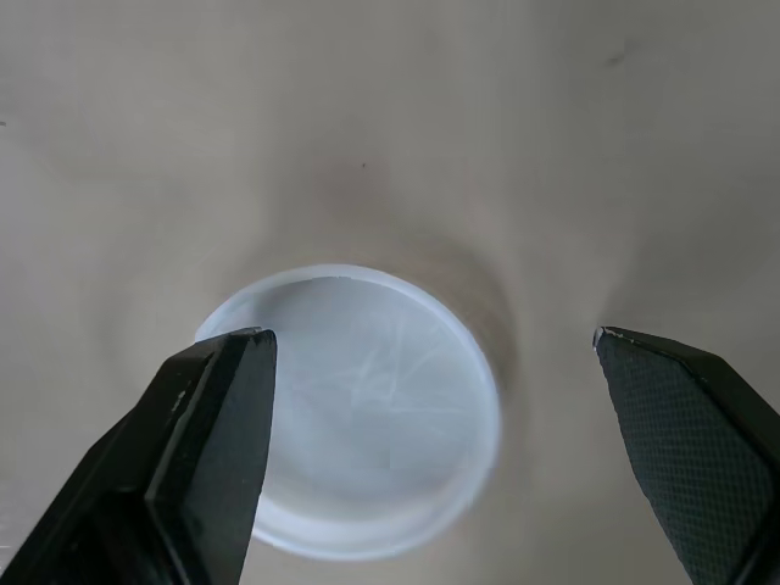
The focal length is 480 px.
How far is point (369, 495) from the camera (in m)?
0.113
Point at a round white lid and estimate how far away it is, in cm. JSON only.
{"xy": [365, 408], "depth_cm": 10.8}
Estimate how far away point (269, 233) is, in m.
0.104
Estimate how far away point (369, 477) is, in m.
0.113
